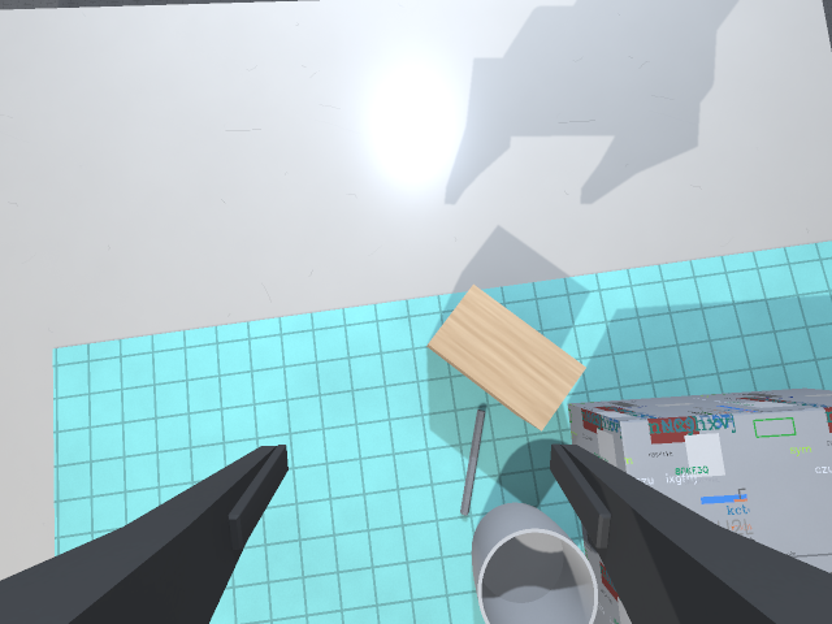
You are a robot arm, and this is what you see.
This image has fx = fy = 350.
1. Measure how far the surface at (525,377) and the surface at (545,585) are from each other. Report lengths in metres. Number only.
0.120
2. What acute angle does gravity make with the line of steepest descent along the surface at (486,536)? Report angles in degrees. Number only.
3
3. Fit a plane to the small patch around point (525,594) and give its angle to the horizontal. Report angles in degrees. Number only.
1
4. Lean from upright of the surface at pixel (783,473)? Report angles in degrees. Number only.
90
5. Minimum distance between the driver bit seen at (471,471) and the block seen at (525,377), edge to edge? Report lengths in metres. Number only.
0.009
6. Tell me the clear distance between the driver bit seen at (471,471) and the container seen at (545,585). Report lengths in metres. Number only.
0.008
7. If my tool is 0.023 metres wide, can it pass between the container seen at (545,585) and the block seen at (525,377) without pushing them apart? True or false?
true
